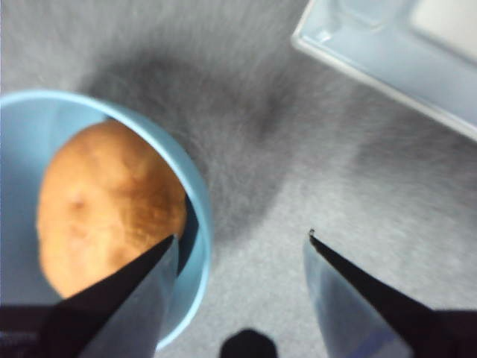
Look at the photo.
the bowl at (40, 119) sideways distance from gripper (centimetres; use signs: + is right): -8.8
fingertips to the bowl along approach axis (centimetres): 3.0
